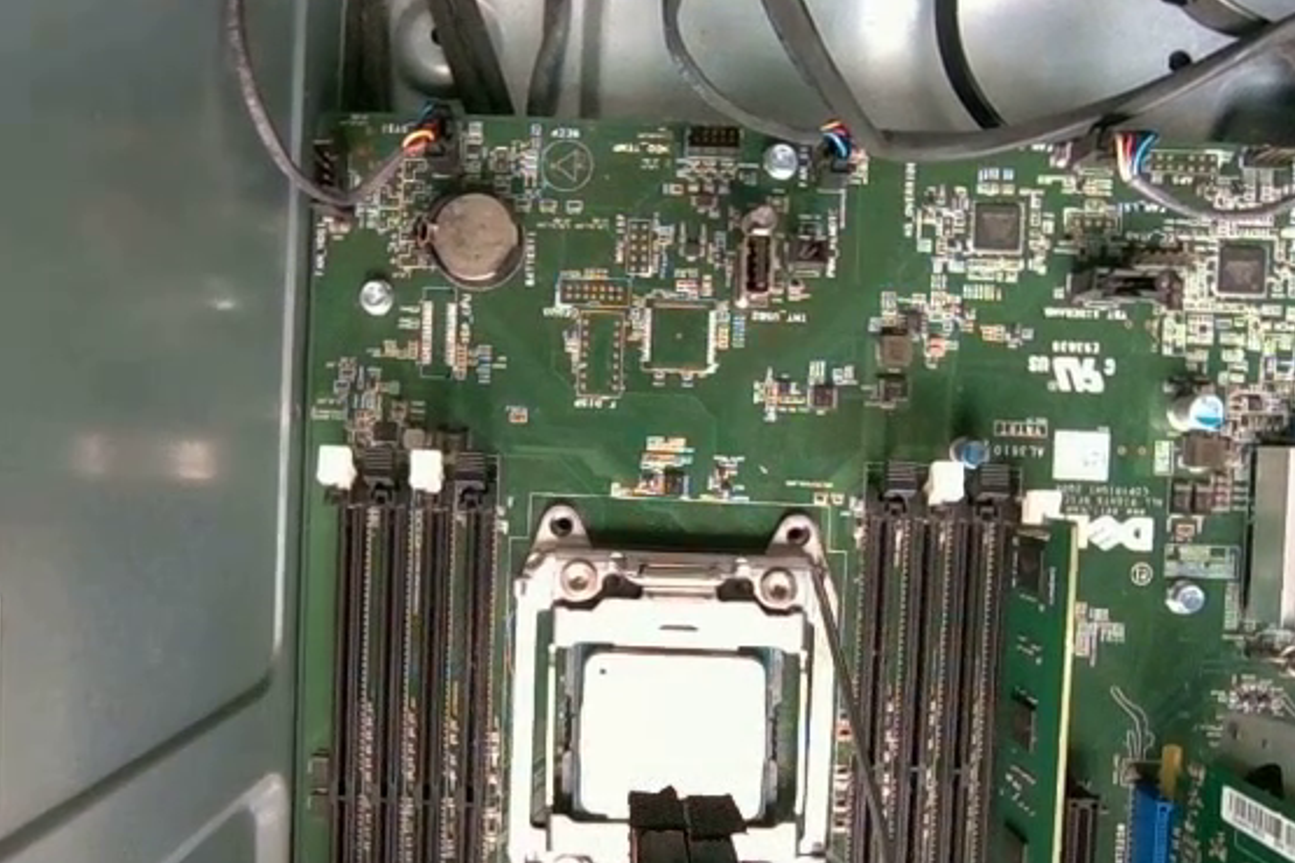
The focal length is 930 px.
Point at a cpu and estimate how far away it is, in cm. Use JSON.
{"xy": [675, 717], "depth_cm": 21.2}
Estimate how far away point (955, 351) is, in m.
0.217
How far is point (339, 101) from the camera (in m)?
0.231
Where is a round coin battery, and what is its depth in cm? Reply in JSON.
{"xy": [472, 239], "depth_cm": 21.2}
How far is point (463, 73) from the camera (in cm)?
22.6
